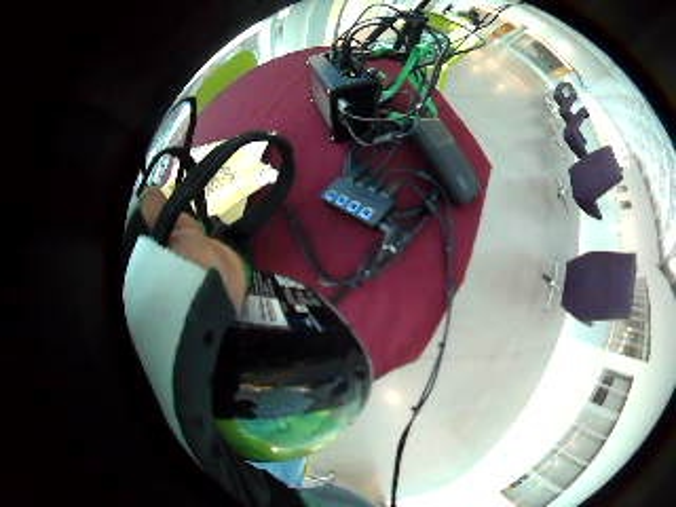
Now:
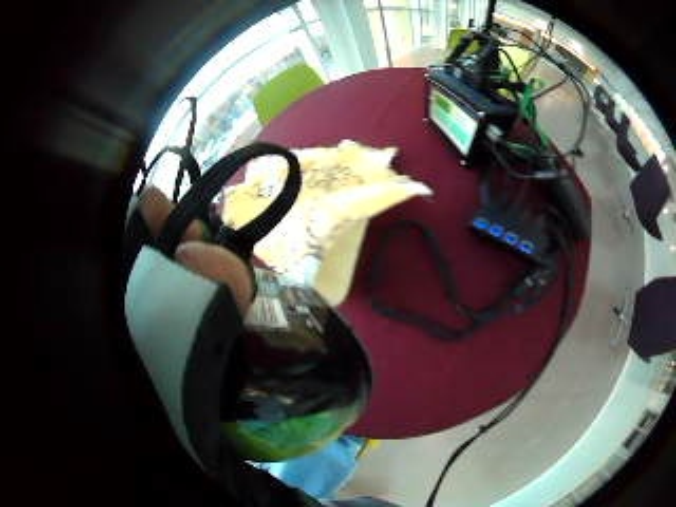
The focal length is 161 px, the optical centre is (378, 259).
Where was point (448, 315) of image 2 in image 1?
[311, 282]
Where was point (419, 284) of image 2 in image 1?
[281, 255]
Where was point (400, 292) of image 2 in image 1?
[266, 264]
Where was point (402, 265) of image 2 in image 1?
[266, 239]
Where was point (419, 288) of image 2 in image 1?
[281, 259]
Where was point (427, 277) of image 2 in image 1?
[287, 249]
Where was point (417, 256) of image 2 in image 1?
[277, 231]
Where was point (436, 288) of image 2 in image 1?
[295, 258]
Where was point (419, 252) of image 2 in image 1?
[279, 227]
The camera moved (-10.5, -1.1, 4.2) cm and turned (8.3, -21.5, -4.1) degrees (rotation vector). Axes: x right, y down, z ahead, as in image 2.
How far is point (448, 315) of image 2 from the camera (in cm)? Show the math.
In image 1: (311, 282)
Lens distortion: too large to triangulate
Depth ≈ 19.0 cm
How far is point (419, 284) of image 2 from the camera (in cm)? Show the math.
In image 1: (281, 255)
Lens distortion: too large to triangulate
Depth ≈ 19.8 cm
